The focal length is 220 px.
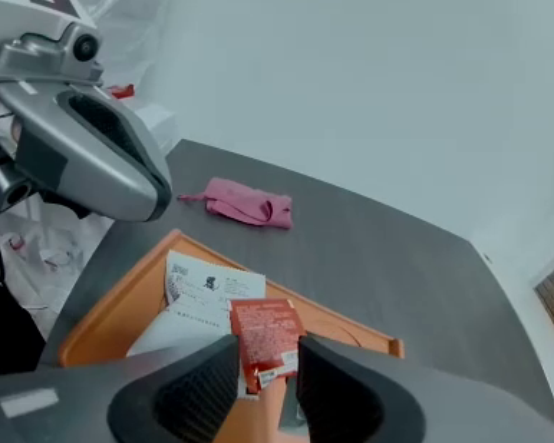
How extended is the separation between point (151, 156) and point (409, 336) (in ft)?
1.295

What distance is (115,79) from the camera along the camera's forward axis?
22.6 centimetres

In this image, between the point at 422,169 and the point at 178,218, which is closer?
the point at 178,218

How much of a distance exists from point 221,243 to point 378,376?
264 mm

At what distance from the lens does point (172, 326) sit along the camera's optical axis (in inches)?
4.46

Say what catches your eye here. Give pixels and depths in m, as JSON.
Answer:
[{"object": "white packet", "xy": [213, 286], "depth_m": 0.157}]

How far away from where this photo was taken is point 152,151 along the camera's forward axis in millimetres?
118

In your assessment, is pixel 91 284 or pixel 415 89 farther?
pixel 415 89

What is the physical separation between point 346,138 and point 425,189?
0.325 m

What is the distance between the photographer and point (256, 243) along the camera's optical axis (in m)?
0.321

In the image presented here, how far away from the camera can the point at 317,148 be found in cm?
53.0

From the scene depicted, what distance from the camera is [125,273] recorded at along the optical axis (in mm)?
213

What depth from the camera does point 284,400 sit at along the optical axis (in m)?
0.118

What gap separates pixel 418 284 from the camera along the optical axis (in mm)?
391

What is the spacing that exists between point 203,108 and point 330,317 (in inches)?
19.64

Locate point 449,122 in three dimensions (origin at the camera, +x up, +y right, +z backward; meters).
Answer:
(0.273, 0.463, -0.469)

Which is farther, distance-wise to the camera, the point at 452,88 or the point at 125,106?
the point at 452,88

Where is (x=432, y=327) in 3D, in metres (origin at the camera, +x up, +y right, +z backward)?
(-0.187, 0.281, -0.313)
